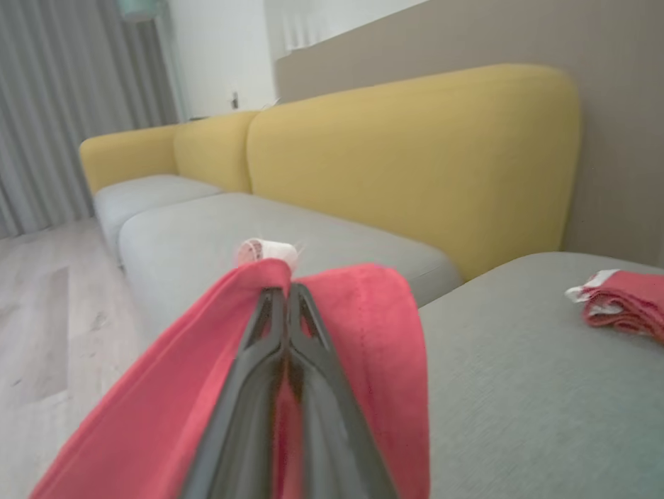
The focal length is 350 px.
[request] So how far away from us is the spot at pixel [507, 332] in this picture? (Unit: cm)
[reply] The camera is 41.7 cm from the spot at pixel [507, 332].
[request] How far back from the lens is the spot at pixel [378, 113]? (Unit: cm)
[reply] Roughly 89.4 cm.
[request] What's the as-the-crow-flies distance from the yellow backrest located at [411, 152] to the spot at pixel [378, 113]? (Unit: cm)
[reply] Roughly 15.0 cm.
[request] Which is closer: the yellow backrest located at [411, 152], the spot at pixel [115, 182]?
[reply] Pretty sure it's the yellow backrest located at [411, 152].
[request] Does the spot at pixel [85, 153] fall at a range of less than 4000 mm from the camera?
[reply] yes
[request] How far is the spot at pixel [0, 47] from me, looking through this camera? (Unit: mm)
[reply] It's roughly 2240 mm from the lens.
